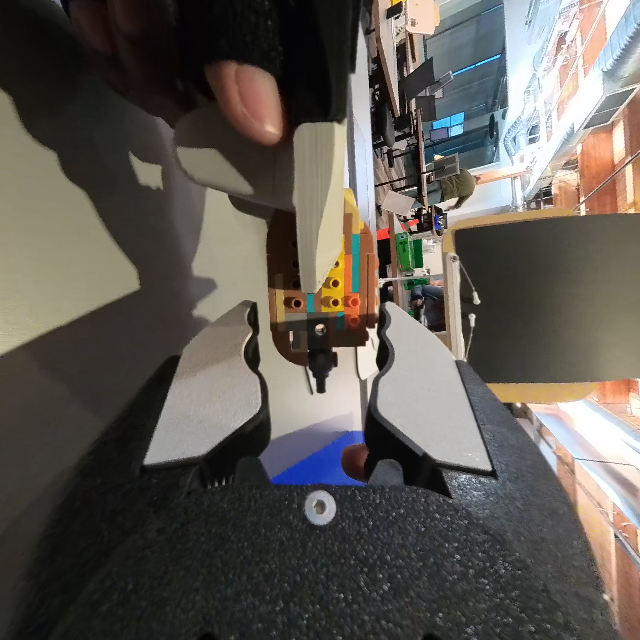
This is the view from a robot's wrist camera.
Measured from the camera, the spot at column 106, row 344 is 126 millimeters away.
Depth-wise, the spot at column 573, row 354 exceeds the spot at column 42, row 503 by 366 millimeters.
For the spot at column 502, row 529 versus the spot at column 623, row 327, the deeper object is the spot at column 623, row 327.
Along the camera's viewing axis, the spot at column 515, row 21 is 4433 millimeters out.
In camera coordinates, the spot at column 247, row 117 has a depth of 77 millimeters.
